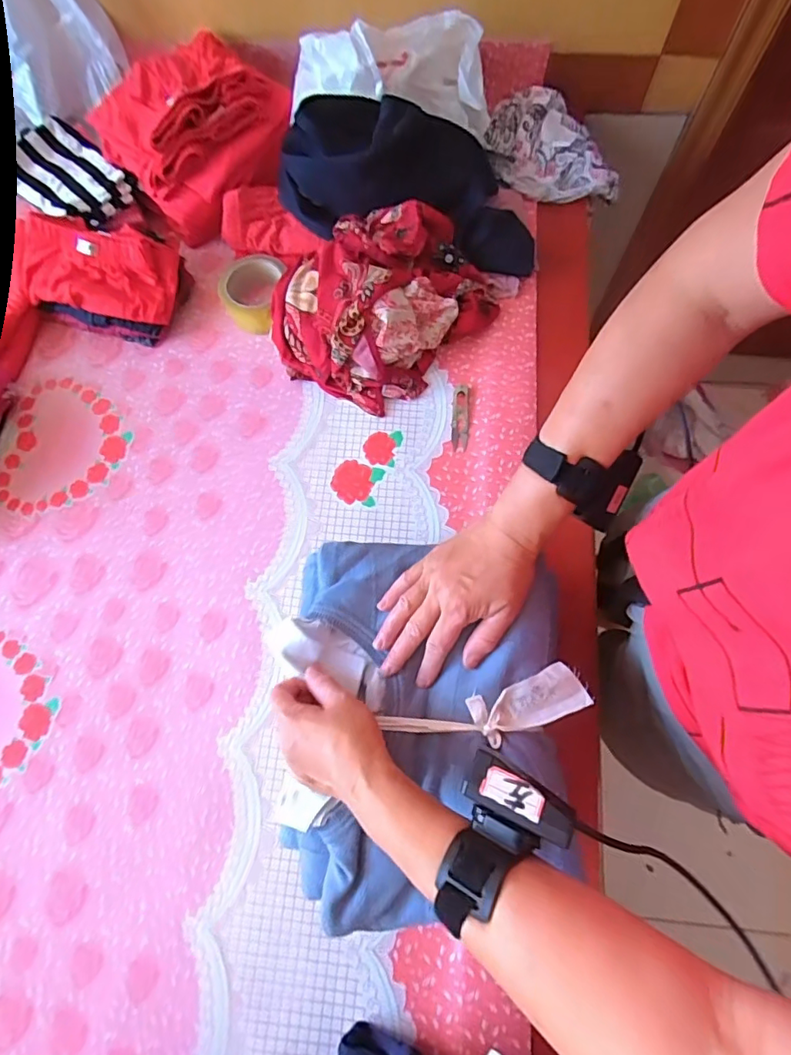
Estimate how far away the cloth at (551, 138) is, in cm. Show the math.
Edges: (495, 175), (618, 175)
Physical span ≈ 18.2 cm
Span in the image = 618 - 495 = 123 px
Focal length ≈ 520 px
Depth = focal length × physical span / span in the image = 520 × 18.2 / 123 = 76.9 cm
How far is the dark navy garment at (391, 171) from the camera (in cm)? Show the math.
Edges: (278, 182), (532, 236)
Physical span ≈ 34.7 cm
Span in the image = √((532 - 278)² + (236 - 182)²) = 260 px
Depth = focal length × physical span / span in the image = 520 × 34.7 / 260 = 69.4 cm
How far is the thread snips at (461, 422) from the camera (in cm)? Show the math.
Edges: (462, 384), (457, 450)
Physical span ≈ 8.8 cm
Span in the image = √((462 - 457)² + (450 - 384)²) = 66 px
Depth = focal length × physical span / span in the image = 520 × 8.8 / 66 = 69.3 cm
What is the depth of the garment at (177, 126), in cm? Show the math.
Edges: (144, 57), (265, 185)
Physical span ≈ 24.6 cm
Span in the image = √((265 - 144)² + (185 - 57)²) = 176 px
Depth = focal length × physical span / span in the image = 520 × 24.6 / 176 = 72.7 cm
